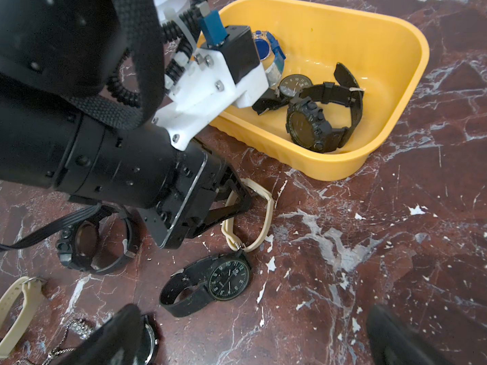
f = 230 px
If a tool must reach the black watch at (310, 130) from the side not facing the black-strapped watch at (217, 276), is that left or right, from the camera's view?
Right.

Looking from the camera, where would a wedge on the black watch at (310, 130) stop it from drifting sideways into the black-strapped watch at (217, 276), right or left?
Left.

